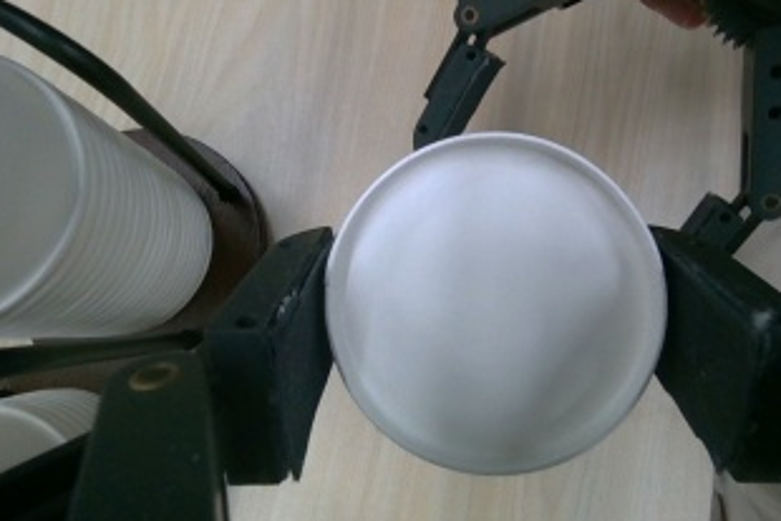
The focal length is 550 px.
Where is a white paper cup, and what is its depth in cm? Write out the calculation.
Position in the image: (497, 283)
Edge pixels: (326, 303), (663, 303)
Size in the image = 663 - 326 = 337 px
True size ≈ 5.3 cm
Depth = focal length * true size / size in the image = 550 * 5.3 / 337 = 8.6 cm
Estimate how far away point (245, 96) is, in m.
0.260
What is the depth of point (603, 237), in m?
0.085
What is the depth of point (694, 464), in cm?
24.5
